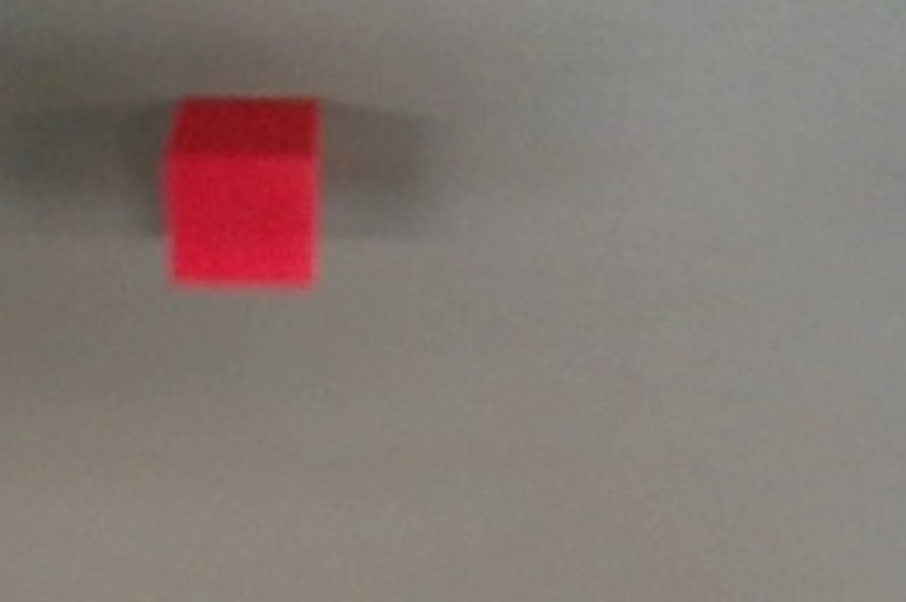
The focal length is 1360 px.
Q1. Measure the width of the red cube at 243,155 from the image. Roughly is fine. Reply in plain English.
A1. That'd be about 4cm.

